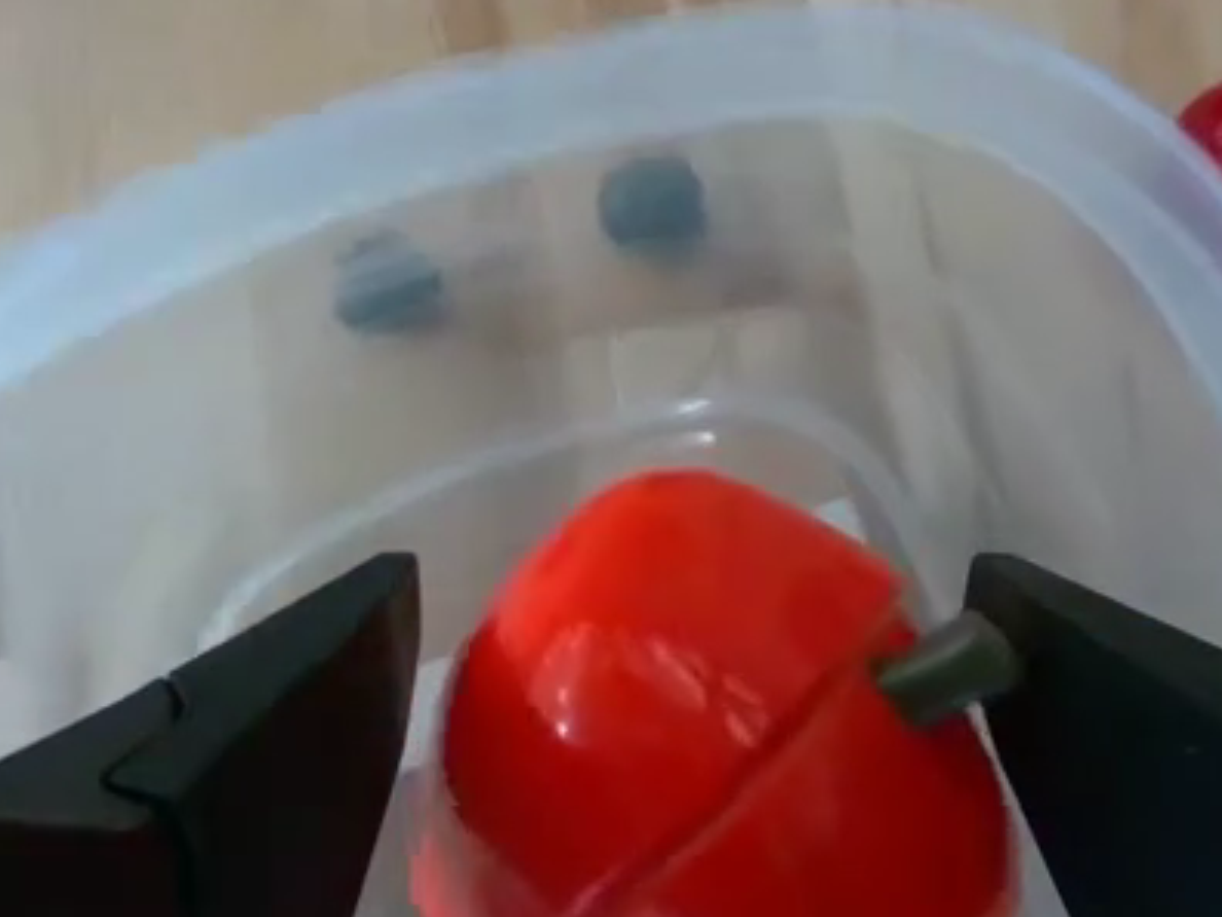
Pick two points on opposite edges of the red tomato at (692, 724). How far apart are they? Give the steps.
Real size ≈ 4.6 cm
Edges: (442, 724), (967, 724)
Apparent size = 967 - 442 = 525 px
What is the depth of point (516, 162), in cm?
14.5
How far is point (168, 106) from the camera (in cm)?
14.8
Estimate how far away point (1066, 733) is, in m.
0.088
